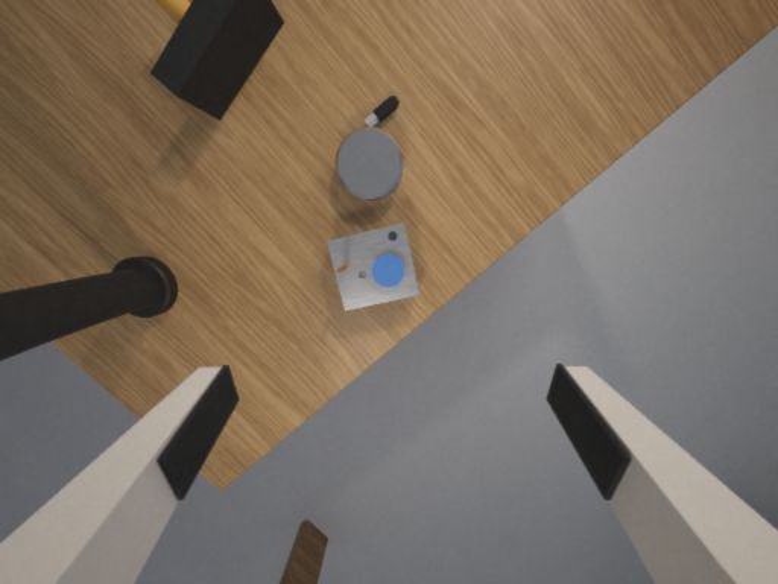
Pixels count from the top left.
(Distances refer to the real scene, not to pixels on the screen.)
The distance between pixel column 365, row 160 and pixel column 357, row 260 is 12 cm.
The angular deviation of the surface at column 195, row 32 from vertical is 90°.
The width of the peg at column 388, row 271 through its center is 4 cm.
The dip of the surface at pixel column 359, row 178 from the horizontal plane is 0°.
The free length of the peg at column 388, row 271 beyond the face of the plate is 1 cm.
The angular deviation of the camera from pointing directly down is 13°.
